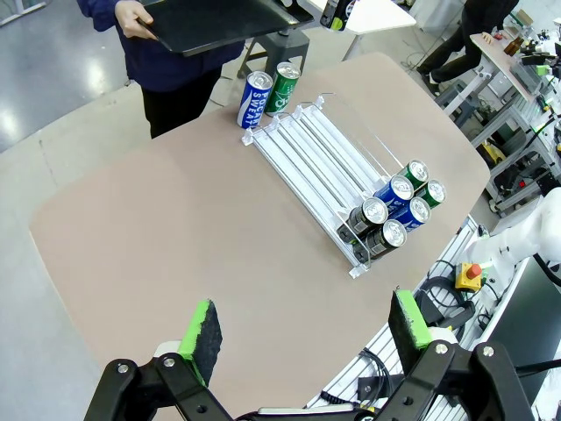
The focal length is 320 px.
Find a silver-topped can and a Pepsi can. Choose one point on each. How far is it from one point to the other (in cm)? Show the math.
Silver-topped can: at (369, 215), depth ≈ 54.0 cm
Pepsi can: at (396, 193), depth ≈ 55.4 cm
Offset across the image ≈ 7.0 cm
Depth offset = 55.4 - 54.0 = 1.4 cm
Total distance = sqrt(offset across the image^2 + depth offset^2) = sqrt(7.0^2 + 1.4^2) = 7.1 cm
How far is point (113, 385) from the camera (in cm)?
8.0
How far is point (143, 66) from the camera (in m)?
0.766
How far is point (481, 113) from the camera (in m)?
2.625
